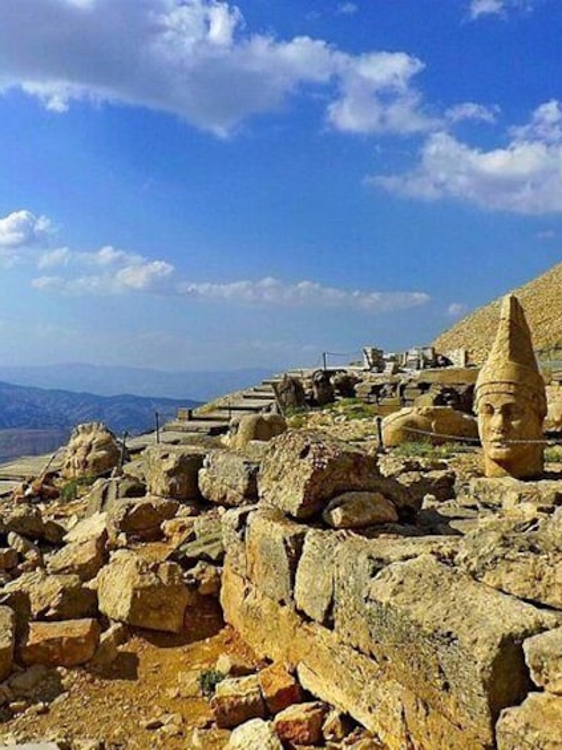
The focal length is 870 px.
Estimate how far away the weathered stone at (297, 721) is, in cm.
491.4
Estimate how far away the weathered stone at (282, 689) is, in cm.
535.2
